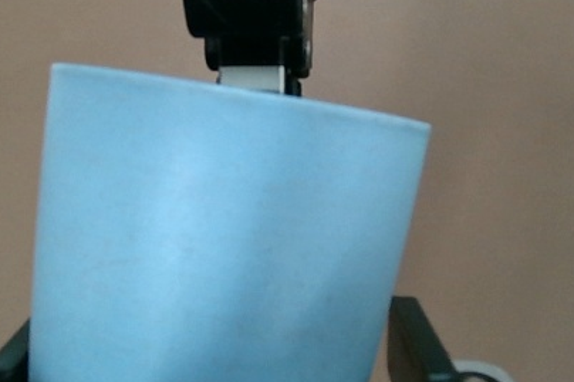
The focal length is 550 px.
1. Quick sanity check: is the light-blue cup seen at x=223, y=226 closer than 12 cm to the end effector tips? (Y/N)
Y
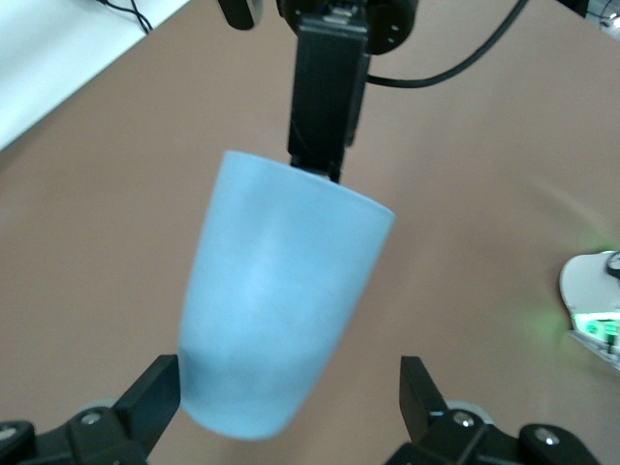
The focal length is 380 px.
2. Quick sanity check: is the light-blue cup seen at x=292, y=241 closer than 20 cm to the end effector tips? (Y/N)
Y
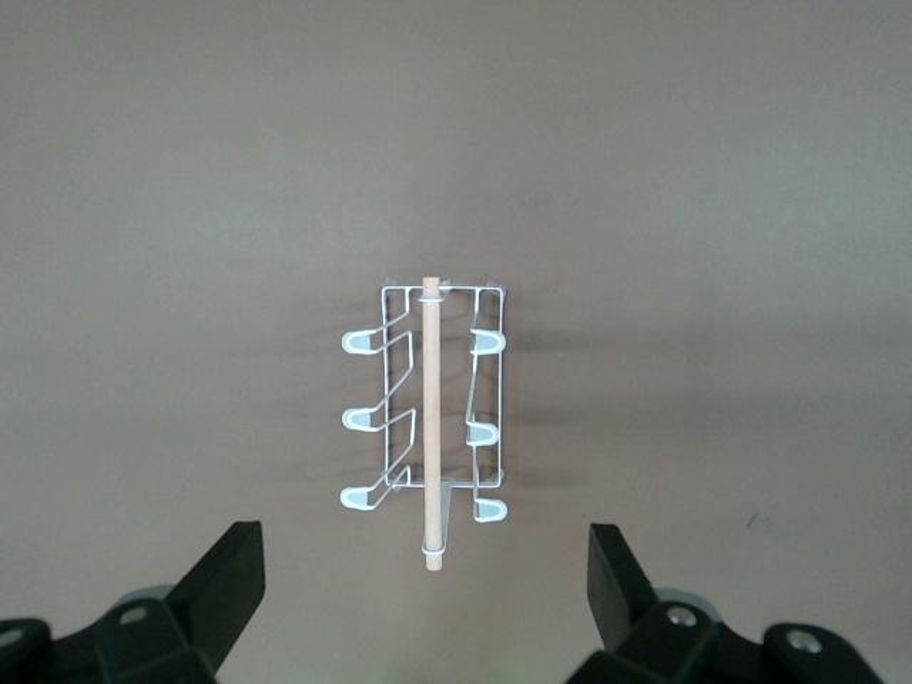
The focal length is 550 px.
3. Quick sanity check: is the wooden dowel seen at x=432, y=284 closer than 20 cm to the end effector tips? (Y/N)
N
